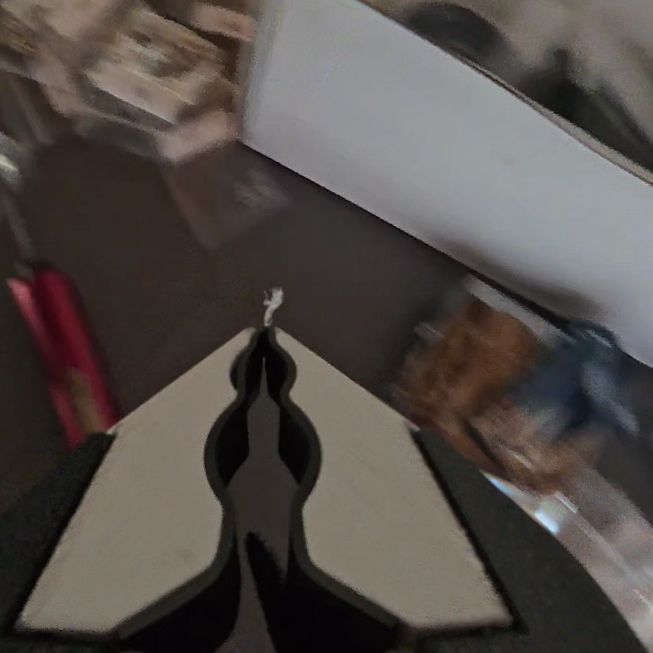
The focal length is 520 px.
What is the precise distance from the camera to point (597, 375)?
198 mm

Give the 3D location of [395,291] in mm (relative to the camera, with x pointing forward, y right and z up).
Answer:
(223, 26, 13)

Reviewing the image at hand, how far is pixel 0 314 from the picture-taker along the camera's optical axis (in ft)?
0.60

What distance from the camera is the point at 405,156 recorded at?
185mm

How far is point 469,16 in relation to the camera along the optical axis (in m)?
0.23

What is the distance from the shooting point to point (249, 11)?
0.23 meters

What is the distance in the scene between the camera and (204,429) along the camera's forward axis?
0.303 feet

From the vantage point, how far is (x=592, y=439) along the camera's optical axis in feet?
0.68

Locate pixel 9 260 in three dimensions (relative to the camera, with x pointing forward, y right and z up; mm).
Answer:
(188, -121, 24)

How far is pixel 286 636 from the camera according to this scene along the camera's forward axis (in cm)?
18.5

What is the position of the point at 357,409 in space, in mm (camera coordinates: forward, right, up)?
(101, 5, -17)

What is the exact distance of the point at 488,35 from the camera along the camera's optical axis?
0.741 ft
